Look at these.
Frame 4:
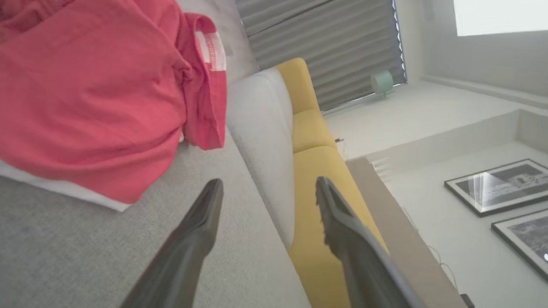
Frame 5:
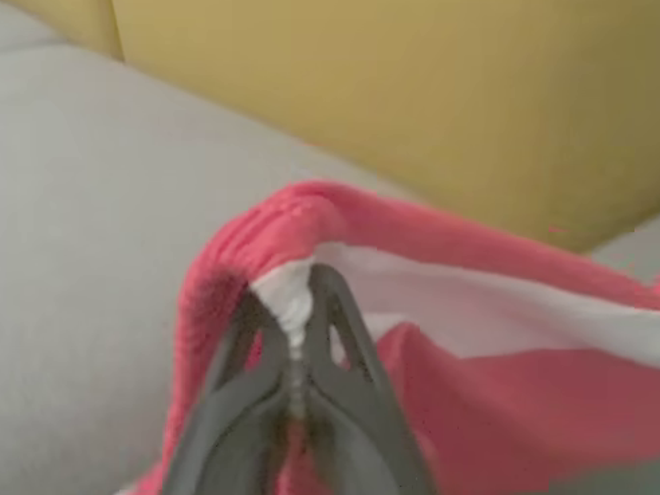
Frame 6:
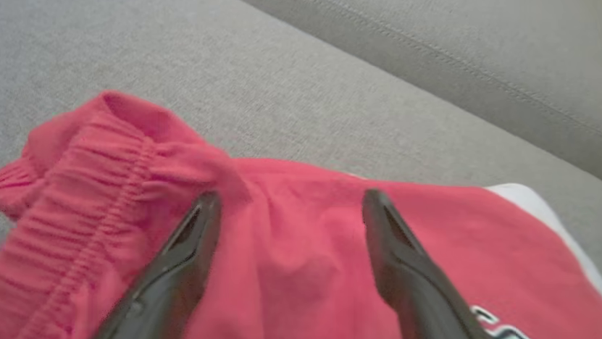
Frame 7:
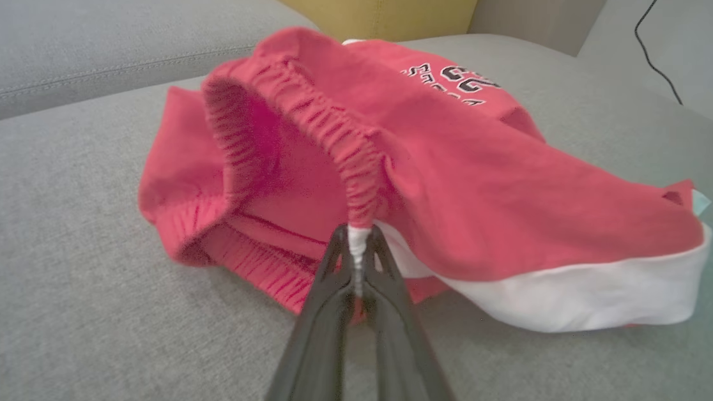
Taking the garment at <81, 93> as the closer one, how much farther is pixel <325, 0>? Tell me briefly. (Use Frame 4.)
Estimated 9.8ft.
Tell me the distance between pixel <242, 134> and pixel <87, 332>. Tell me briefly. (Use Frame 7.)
Estimated: 0.3ft.
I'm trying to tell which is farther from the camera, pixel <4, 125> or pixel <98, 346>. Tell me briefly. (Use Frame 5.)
I'd go with pixel <4, 125>.
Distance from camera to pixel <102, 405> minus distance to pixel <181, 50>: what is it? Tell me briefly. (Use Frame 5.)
My estimate is -2.1ft.
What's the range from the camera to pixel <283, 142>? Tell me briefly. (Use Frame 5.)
Roughly 2.5ft from the viewpoint.
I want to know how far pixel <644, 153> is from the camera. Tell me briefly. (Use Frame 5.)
Depth: 2.0ft.
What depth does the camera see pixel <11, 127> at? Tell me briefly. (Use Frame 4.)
Somewhere near 0.4ft.
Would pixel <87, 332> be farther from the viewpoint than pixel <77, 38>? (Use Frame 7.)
no
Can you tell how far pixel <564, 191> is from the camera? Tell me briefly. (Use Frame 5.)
The camera is 1.9ft from pixel <564, 191>.
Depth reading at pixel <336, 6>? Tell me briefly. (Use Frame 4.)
That's 10.4ft.
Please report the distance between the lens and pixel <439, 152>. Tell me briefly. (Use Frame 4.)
Somewhere near 6.5ft.
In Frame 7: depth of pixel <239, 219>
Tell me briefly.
Approximately 0.4ft.
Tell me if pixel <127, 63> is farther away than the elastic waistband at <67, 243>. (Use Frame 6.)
yes
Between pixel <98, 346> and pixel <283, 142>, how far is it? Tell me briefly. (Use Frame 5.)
1.2ft
